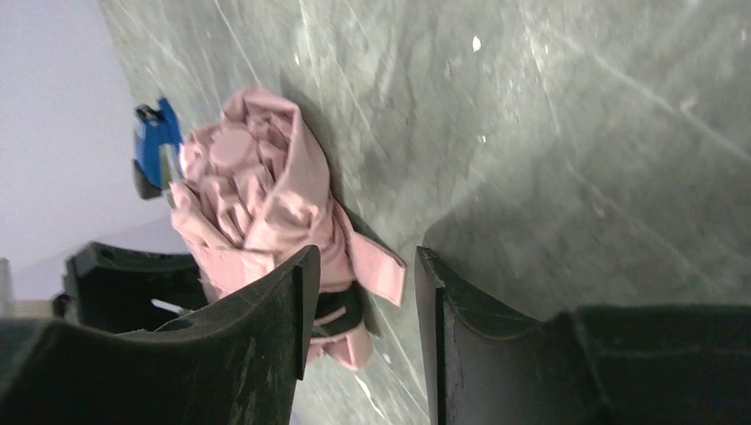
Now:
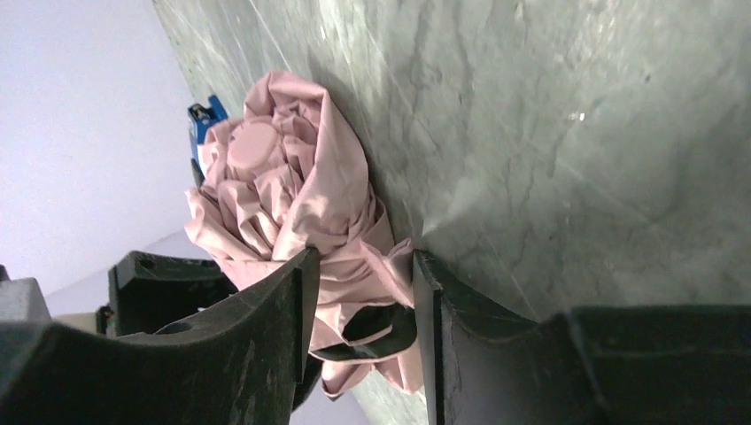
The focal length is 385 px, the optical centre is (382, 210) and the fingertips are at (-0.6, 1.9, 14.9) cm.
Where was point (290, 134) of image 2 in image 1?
[265, 139]
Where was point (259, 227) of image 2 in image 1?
[235, 218]
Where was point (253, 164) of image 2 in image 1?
[233, 163]
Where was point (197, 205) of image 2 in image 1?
[184, 196]
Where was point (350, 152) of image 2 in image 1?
[315, 158]
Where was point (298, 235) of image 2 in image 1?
[271, 225]
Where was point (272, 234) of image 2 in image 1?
[245, 224]
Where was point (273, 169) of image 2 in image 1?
[250, 168]
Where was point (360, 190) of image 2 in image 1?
[322, 189]
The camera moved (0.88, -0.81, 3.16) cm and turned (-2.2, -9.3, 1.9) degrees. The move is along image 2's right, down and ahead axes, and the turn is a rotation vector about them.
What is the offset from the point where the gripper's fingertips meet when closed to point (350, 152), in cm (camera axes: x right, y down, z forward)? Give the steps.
Match in image 1: (315, 158)
Lens distortion: small
Without the rotation = (315, 158) rotated by (2.2, 9.3, -1.9) degrees = (376, 145)
Disparity in x = 376 - 350 = 26 px
Pixels from centre = 376 - 382 = -6 px
Depth = (focal length · move right - pixels from centre · move ahead) / disparity = (385 · 0.88 - (-6) · 3.16) / 26 = (338.8 - (-18.96)) / 26 = 357.76 / 26 = 13.8 cm
Right of the camera = (x - centre x) · depth / focal length = (350 - 382) · 13.8 / 385 = -1.1 cm
Down from the camera = (y - centre y) · depth / focal length = (152 - 210) · 13.8 / 385 = -2.1 cm
Offset = (right, down, depth) - fingertips = (-1.1, -2.1, 13.8) - (-0.6, 1.9, 14.9) = (-0.5, -4.0, -1.1) cm
Between the fingers? no
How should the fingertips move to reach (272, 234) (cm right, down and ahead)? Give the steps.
Match in image 1: (245, 224)
Lens distortion: small
Without the rotation = (245, 224) rotated by (2.2, 9.3, -1.9) degrees = (312, 212)
Disparity in x = 312 - 272 = 40 px
Pixels from centre = 312 - 382 = -70 px
Depth = (focal length · move right - pixels from centre · move ahead) / disparity = (385 · 0.88 - (-70) · 3.16) / 40 = (338.8 - (-221.2)) / 40 = 560 / 40 = 14.0 cm
Right of the camera = (x - centre x) · depth / focal length = (272 - 382) · 14.0 / 385 = -4.0 cm
Down from the camera = (y - centre y) · depth / focal length = (234 - 210) · 14.0 / 385 = 0.9 cm
Offset = (right, down, depth) - fingertips = (-4.0, 0.9, 14.0) - (-0.6, 1.9, 14.9) = (-3.4, -1.0, -0.9) cm
Between the fingers? maybe
